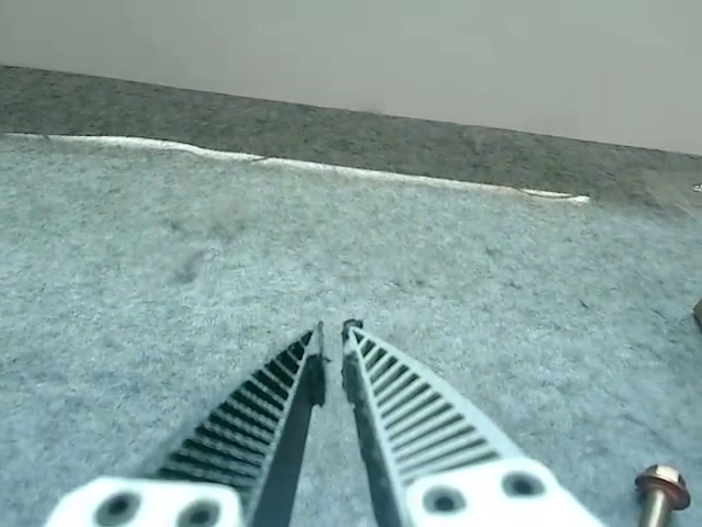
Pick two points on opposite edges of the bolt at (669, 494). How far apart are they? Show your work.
Actual size ≈ 1.8 cm
Edge pixels: (644, 497), (689, 493)
Size in pixels = √((689 - 644)² + (497 - 493)²) = 45 px
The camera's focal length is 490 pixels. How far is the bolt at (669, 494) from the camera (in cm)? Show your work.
Depth = focal length × actual size / size in pixels = 490 × 1.8 / 45 = 19.6 cm
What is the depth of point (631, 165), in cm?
43.7
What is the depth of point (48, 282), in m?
0.259
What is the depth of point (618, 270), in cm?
32.6
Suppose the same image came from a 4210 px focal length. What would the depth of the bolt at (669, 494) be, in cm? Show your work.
Depth = focal length × actual size / size in pixels = 4210 × 1.8 / 45 = 168.4 cm
